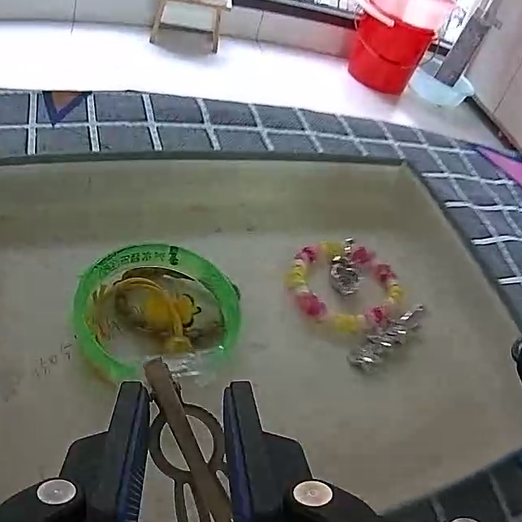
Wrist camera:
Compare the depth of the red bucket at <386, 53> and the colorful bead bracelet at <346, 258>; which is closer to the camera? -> colorful bead bracelet
